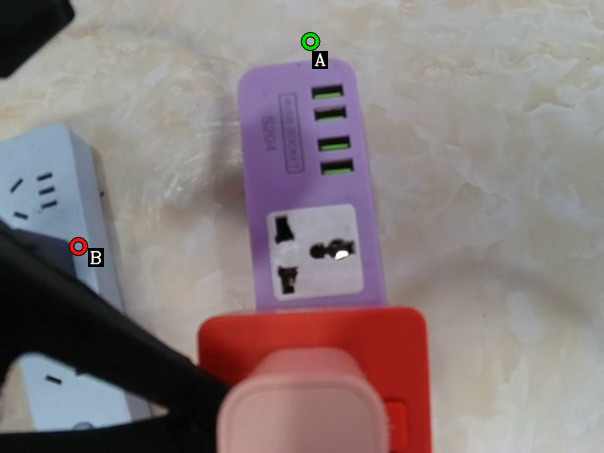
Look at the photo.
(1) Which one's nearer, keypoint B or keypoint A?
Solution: keypoint B
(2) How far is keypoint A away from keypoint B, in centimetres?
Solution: 14.3 centimeters
